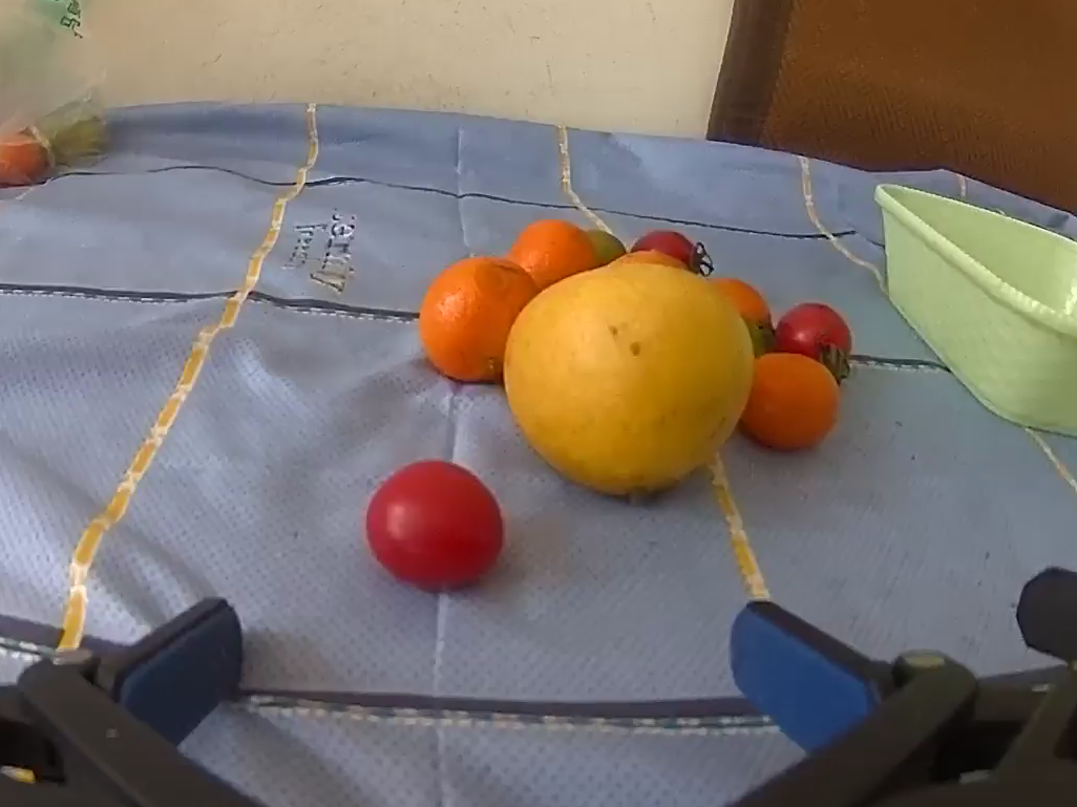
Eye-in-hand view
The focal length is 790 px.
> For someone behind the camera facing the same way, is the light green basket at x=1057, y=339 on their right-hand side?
yes
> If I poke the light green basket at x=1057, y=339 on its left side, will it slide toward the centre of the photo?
no
